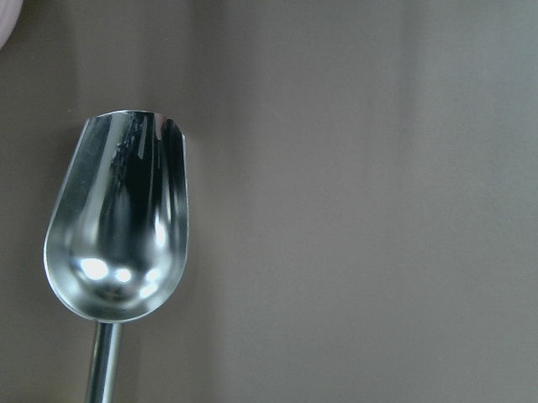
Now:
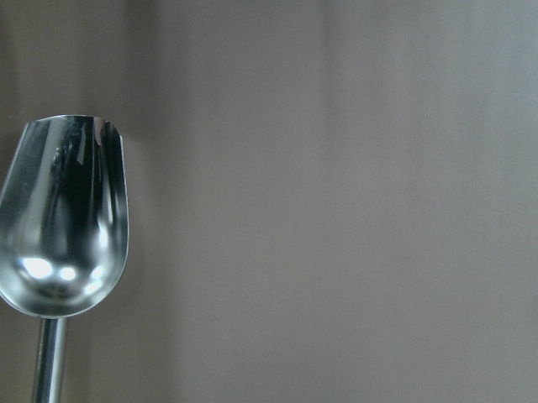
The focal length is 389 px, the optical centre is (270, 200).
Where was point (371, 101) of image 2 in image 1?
[450, 101]
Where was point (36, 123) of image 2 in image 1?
[96, 119]
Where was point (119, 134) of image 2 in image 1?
[181, 132]
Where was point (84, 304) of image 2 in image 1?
[139, 308]
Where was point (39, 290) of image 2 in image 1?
[95, 292]
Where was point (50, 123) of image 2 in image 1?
[110, 119]
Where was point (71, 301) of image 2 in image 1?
[126, 305]
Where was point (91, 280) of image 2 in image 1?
[146, 283]
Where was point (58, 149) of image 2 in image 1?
[119, 145]
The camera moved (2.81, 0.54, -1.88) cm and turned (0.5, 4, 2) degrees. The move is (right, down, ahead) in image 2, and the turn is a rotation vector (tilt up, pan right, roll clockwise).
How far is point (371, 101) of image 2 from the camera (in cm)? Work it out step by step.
Match in image 1: (450, 101)
Lens distortion: small
With the camera's turn undone = (450, 101) rotated by (-0.5, -4, -2) degrees = (414, 102)
Shift in x = 414 − 371 = 43 px
Pixels from centre = 414 − 270 = 144 px
Depth = (focal length × move right − pixels from centre × move ahead) / shift = (389 × 2.81 − 144 × (-1.88)) / 43 = (1093.09 − (-270.72)) / 43 = 1363.81 / 43 = 31.7 cm
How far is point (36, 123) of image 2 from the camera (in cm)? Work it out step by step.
Match in image 1: (96, 119)
Lens distortion: small
With the camera's turn undone = (96, 119) rotated by (-0.5, -4, -2) degrees = (60, 127)
Shift in x = 60 − 36 = 24 px
Pixels from centre = 60 − 270 = -210 px
Depth = (focal length × move right − pixels from centre × move ahead) / shift = (389 × 2.81 − (-210) × (-1.88)) / 24 = (1093.09 − 394.8) / 24 = 698.29 / 24 = 29.1 cm
